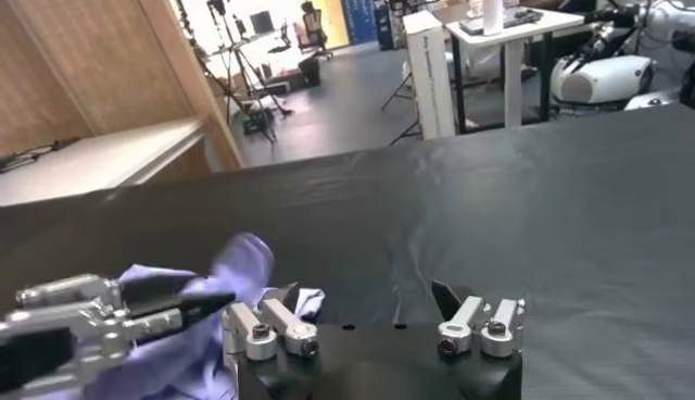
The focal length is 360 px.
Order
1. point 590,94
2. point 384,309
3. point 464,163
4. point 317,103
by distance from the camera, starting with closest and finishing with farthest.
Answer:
point 384,309 < point 464,163 < point 590,94 < point 317,103

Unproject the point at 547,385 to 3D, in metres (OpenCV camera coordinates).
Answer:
(0.138, 0.127, 0.250)

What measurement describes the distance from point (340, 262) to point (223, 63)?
4.451 m

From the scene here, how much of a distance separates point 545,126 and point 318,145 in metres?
2.615

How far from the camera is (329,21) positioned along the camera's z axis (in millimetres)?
6030

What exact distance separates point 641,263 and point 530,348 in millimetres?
139

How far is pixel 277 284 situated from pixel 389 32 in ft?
20.898

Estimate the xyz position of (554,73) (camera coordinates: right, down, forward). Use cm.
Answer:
(142.2, -91.3, 249.2)

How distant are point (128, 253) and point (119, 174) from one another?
1.635 feet

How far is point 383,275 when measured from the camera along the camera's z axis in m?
0.384

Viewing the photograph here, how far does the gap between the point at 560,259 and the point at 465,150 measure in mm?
272

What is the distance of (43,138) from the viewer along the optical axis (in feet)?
5.660

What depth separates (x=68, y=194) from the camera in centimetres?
90.7

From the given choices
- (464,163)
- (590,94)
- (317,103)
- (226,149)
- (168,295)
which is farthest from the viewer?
(317,103)

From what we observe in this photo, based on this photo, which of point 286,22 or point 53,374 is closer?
point 53,374

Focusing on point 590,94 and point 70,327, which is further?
point 590,94

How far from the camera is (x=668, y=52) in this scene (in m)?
2.627

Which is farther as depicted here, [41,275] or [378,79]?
[378,79]

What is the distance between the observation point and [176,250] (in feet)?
1.756

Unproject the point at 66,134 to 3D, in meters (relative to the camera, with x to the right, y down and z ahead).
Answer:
(-1.343, -0.331, 1.684)

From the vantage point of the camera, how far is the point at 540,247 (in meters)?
0.363

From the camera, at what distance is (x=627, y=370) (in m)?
0.246

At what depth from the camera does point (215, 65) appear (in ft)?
13.883
